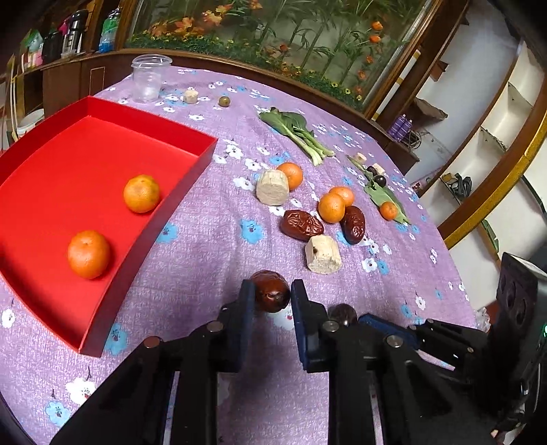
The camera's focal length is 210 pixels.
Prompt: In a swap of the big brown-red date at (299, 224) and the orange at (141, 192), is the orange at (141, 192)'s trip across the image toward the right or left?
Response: Right

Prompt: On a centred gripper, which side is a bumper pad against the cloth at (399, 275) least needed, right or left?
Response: Left

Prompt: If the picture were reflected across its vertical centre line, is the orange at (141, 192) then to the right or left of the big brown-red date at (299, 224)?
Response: Right

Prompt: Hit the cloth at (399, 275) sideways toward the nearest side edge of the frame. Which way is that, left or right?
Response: Right

